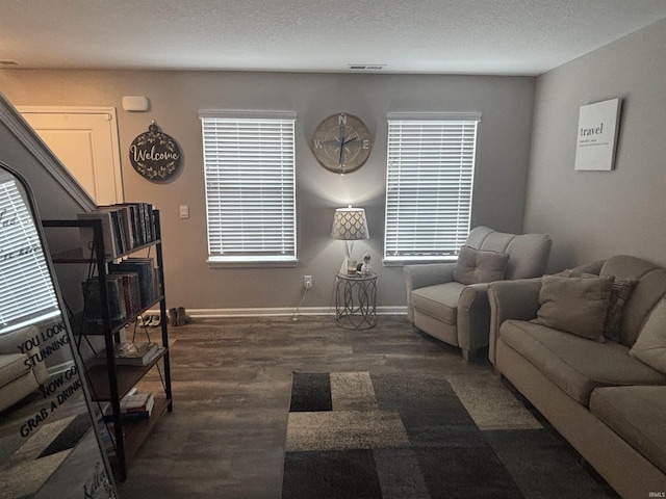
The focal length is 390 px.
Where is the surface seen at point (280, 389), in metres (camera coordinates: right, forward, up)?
(-0.37, 2.79, -0.99)

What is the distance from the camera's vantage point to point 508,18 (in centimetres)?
247

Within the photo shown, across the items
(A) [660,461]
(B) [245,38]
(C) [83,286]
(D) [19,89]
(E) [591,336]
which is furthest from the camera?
(D) [19,89]

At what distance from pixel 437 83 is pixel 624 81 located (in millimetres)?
1595

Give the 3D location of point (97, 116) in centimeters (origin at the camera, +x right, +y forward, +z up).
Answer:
(-227, 379, 128)

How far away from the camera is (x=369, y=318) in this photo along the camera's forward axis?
4.18 metres

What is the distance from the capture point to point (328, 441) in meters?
2.23

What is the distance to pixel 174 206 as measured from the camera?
158 inches

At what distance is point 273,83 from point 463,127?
6.46 feet

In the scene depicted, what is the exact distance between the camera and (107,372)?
2070 millimetres

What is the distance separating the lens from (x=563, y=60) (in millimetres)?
3428

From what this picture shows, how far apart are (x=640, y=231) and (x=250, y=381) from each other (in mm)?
2954

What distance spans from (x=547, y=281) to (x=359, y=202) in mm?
1975

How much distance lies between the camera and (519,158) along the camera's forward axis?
4125 millimetres

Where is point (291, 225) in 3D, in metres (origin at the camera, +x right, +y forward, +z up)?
(-0.43, 4.14, 0.26)

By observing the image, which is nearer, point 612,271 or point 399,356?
point 612,271

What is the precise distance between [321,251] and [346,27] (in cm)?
216

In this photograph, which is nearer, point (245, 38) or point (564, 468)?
point (564, 468)

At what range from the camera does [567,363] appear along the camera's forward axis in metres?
2.14

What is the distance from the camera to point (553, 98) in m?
3.70

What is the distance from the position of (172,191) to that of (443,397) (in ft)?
10.3

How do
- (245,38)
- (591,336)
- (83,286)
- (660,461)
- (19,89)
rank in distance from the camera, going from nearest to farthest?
(660,461), (83,286), (591,336), (245,38), (19,89)

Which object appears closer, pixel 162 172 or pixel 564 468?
pixel 564 468
